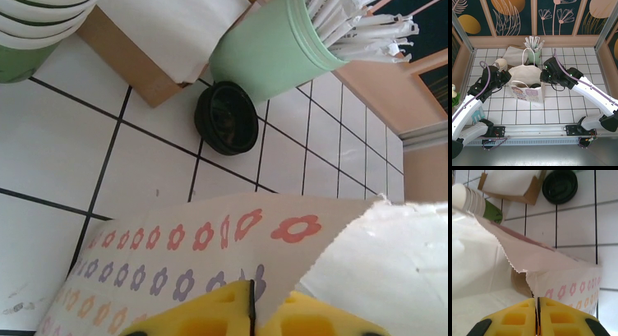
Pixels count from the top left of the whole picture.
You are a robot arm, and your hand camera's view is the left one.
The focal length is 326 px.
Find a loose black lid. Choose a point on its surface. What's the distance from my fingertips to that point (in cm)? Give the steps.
Where the fingertips would meet: at (254, 296), depth ≈ 9.4 cm
Loose black lid: at (227, 117), depth ≈ 41.4 cm
Forward = object depth - fingertip depth = 41.4 - 9.4 = 32.0 cm
Right of the fingertips ≈ -3.0 cm
Down from the fingertips ≈ -11.1 cm
Distance = √(forward² + right² + down²) = √(32.0² + (-3.0)² + (-11.1)²) = 34.0 cm
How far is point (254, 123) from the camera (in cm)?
42.5
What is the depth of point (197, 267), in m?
0.141
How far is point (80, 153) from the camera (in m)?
0.298
